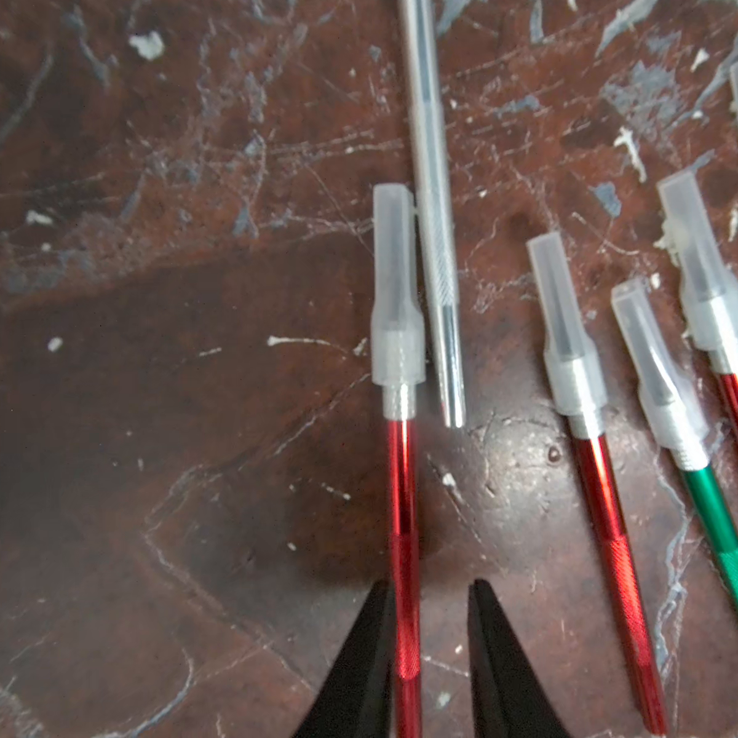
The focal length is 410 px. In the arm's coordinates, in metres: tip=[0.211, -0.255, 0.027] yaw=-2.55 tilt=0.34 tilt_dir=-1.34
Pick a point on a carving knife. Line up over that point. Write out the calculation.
Carving knife: pixel (401, 511)
Spot straight below the gripper: (424, 562)
Gap right in the image ~ -0.006 m
Gap up in the image ~ 0.015 m
Image right, in the arm's axes = (cos(yaw), sin(yaw)) = (cos(-2.55), sin(-2.55)) = (-0.830, -0.558)
Image up, in the arm's axes = (-sin(yaw), cos(yaw)) = (0.558, -0.830)
Move = gap right * image right + gap up * image up = -0.006 * (-0.830, -0.558) + 0.015 * (0.558, -0.830) = (0.013, -0.009) m
Goal = tip + move = (0.211, -0.255) + (0.013, -0.009) = (0.224, -0.264) m
Distance to move = sqrt(0.013**2 + (-0.009)**2) = 0.016 m
Already lined up (within 0.02 m)? 0.016 < 0.02, so yes
